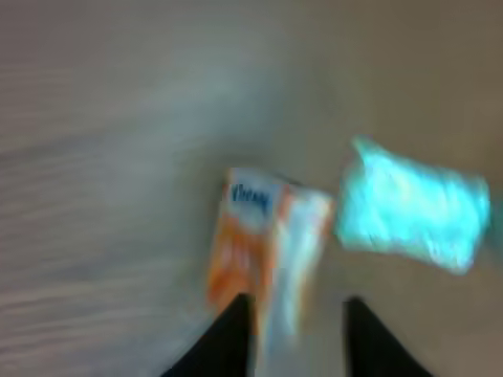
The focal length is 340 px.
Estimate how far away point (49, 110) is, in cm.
23.3
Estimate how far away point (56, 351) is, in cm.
24.9
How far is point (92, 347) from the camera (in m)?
0.255
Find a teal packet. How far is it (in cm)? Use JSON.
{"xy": [414, 211], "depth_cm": 27.6}
